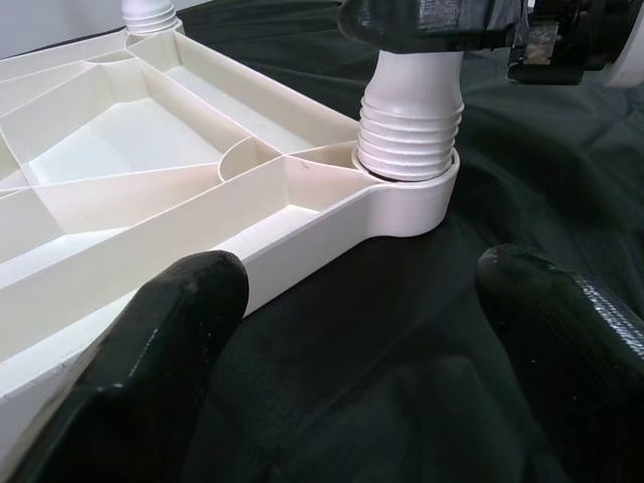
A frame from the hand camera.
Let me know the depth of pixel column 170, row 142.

roughly 10.6 in

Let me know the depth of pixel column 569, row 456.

roughly 2.6 in

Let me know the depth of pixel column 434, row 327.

roughly 6.3 in

